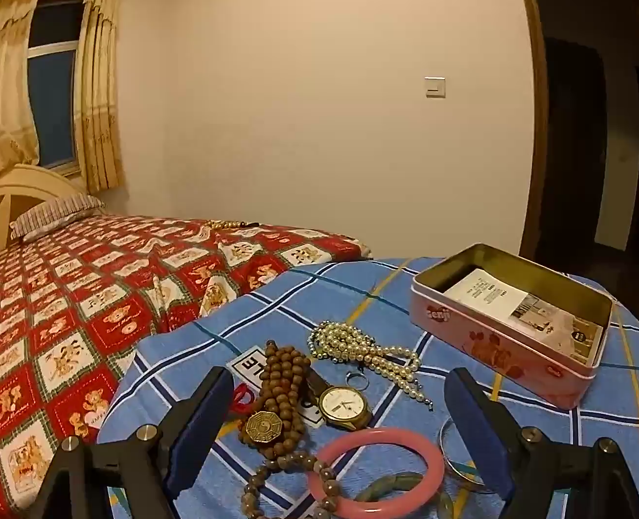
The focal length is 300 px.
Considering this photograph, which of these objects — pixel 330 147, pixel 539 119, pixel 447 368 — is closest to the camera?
pixel 447 368

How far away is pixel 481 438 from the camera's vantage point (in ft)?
0.221

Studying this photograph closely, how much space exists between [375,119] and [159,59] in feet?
5.916

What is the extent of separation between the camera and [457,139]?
113.6 centimetres

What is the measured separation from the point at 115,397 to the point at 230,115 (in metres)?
1.791

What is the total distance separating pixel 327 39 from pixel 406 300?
1.459 metres

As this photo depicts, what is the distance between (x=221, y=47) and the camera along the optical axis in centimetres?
147.3

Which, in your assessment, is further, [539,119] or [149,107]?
[149,107]

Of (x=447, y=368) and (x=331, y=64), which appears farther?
(x=331, y=64)

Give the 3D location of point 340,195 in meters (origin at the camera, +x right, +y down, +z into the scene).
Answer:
(0.103, -0.325, 1.503)

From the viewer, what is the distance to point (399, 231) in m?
1.423

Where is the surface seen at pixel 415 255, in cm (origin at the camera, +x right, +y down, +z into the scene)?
(46.9, -2.4, 142.4)

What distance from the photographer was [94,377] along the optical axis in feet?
0.759

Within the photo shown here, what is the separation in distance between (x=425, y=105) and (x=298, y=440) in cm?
135.3

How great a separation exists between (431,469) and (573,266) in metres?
2.856

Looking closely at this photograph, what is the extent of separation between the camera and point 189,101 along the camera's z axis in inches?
68.39

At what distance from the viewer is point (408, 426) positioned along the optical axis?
180 millimetres

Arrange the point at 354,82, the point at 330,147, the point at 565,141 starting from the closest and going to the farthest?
the point at 354,82, the point at 330,147, the point at 565,141

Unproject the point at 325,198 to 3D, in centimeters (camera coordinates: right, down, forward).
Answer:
(2.7, -31.6, 155.0)

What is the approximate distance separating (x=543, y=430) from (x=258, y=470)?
0.673 feet

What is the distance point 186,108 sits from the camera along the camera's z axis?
1772 millimetres

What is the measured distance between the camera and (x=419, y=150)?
48.65 inches

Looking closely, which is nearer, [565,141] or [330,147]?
[330,147]
